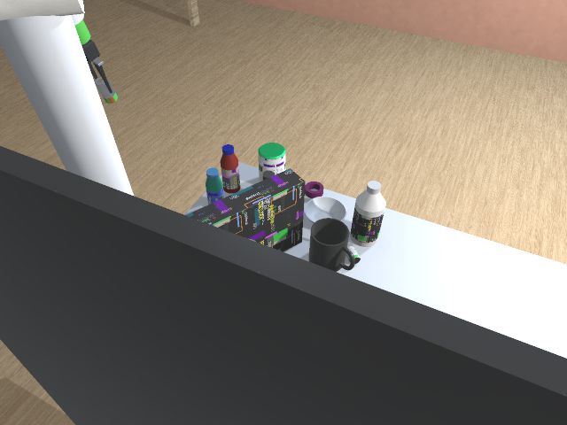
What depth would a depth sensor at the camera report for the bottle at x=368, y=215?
97 cm

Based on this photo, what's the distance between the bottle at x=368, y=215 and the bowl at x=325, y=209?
18 cm

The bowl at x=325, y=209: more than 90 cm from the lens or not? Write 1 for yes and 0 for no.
1

